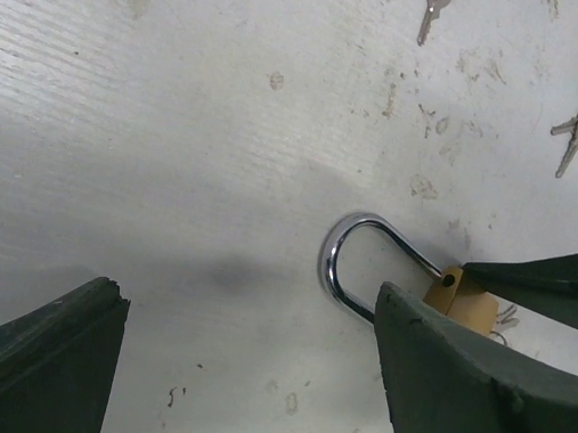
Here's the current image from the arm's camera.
* **the surface at (335, 37) range from camera:** 204 millimetres.
* **the surface at (447, 270) camera range:** 268 millimetres.
* **depth offset the surface at (383, 197) relative to the surface at (401, 390):** 121 millimetres.
* **camera proximity the surface at (403, 375) vs the surface at (189, 207):** The surface at (403, 375).
* **the surface at (383, 5) distance from viewpoint:** 215 millimetres.
* **distance between the surface at (401, 390) and the surface at (447, 270):** 162 millimetres.
